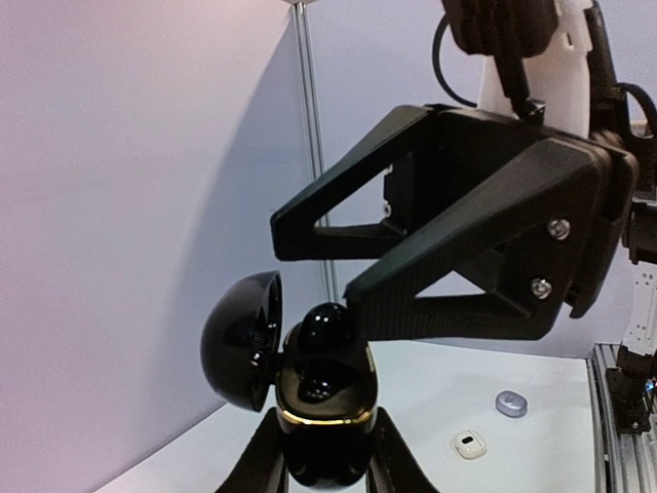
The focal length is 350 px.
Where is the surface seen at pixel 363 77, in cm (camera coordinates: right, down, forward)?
(9.7, -41.7, 81.8)

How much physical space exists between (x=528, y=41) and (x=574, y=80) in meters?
0.03

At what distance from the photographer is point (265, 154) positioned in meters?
0.79

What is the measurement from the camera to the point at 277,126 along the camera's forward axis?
81.7 centimetres

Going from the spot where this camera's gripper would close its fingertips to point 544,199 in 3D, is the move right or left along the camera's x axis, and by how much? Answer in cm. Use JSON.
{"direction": "right", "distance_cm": 5.6}

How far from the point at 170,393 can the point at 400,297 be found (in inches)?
25.06

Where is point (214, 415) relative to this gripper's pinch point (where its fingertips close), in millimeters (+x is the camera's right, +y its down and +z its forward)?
(-229, 303, 538)

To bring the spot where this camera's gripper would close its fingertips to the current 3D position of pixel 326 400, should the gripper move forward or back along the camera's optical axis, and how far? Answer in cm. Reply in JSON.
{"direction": "back", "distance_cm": 2.5}

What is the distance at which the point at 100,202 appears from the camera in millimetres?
460

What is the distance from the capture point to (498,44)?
9.2cm

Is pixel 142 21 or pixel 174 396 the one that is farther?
pixel 174 396

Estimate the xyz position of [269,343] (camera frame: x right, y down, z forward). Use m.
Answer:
(-0.013, 0.024, 0.080)

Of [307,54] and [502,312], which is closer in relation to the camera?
[502,312]

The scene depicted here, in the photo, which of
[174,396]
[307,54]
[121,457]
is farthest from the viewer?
[307,54]

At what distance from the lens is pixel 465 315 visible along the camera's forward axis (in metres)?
0.10

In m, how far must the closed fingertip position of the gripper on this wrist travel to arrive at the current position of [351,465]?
0.03

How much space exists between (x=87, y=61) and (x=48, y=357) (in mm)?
454

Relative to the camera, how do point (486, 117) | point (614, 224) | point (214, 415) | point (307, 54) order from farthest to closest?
point (307, 54) > point (214, 415) > point (486, 117) > point (614, 224)

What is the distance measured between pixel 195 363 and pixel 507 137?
666mm

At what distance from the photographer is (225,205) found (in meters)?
0.69

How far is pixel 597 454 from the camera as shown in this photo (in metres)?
0.37

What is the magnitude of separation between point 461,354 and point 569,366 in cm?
26.3

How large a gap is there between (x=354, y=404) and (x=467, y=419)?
2.005 feet

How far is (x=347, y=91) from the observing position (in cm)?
85.2

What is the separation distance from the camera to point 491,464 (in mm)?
427

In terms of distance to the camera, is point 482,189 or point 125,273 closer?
point 482,189

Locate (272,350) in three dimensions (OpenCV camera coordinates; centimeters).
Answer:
(-1.3, 2.6, 8.0)
